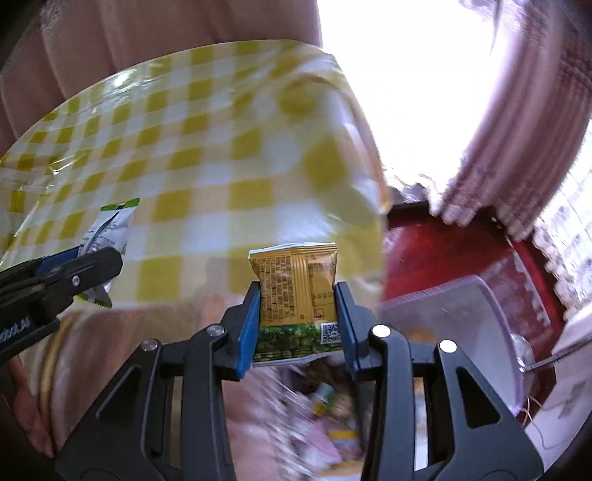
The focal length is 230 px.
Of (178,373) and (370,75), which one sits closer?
(178,373)

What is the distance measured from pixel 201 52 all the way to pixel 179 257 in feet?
1.686

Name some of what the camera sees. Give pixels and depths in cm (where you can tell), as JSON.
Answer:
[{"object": "yellow snack packet", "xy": [296, 296], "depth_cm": 10.4}, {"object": "clear plastic bin", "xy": [463, 322]}]

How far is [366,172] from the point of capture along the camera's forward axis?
249 mm

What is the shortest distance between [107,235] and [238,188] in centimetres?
20.5

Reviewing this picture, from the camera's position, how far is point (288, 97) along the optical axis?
0.285m

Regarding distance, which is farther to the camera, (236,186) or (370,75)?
(370,75)

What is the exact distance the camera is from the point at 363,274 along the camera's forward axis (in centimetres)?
22.6

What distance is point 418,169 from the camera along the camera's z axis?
3.269 ft

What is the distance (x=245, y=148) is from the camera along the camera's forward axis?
34.6 cm

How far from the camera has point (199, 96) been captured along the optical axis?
41.5 cm

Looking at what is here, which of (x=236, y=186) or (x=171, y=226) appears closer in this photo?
(x=171, y=226)

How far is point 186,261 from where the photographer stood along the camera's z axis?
0.229 metres

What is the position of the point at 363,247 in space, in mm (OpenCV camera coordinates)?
(69, 17, 238)

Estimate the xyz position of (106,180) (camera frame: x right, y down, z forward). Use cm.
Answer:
(-36.7, -9.9, 31.4)

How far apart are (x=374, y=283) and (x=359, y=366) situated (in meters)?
0.166

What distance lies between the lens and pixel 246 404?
110mm

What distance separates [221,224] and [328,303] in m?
0.197
